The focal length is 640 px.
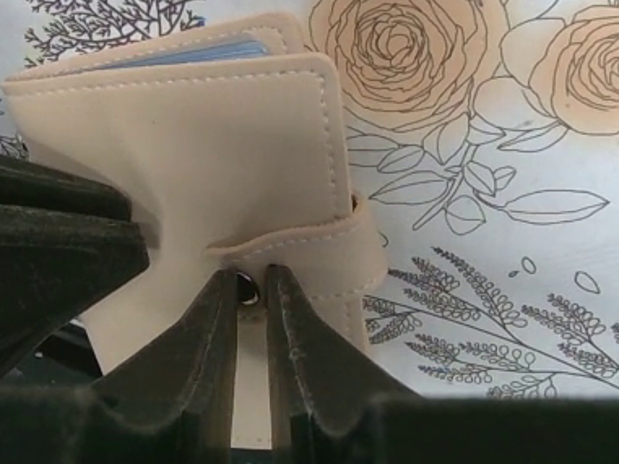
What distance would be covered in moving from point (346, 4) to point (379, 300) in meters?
0.07

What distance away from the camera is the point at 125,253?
14.0cm

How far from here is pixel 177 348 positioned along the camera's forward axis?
95 millimetres

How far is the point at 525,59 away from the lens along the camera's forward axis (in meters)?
0.13

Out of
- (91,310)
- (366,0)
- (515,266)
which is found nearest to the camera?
(366,0)

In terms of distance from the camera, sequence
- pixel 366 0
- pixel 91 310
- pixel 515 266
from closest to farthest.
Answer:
pixel 366 0 < pixel 515 266 < pixel 91 310

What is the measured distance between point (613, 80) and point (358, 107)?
51 mm

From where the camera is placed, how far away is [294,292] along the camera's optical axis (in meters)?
0.13

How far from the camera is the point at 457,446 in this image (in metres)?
0.04

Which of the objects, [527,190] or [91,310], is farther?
[91,310]

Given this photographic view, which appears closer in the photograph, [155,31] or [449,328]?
[155,31]

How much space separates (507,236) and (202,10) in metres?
0.09

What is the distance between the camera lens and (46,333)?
0.14 m

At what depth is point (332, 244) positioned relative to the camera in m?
0.14

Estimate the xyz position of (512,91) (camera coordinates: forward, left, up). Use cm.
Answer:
(13.4, -4.2, 2.9)

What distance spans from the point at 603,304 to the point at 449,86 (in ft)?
0.20

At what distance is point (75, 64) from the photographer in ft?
0.47

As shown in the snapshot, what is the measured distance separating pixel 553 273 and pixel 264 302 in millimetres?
68

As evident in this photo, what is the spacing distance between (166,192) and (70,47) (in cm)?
4.3

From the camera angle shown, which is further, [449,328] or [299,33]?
[449,328]

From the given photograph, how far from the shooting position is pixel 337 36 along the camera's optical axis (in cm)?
13.6

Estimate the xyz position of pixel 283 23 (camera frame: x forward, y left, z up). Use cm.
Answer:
(13.5, 0.6, 4.5)

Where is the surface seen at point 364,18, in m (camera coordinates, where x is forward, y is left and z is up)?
(0.133, -0.011, 0.045)
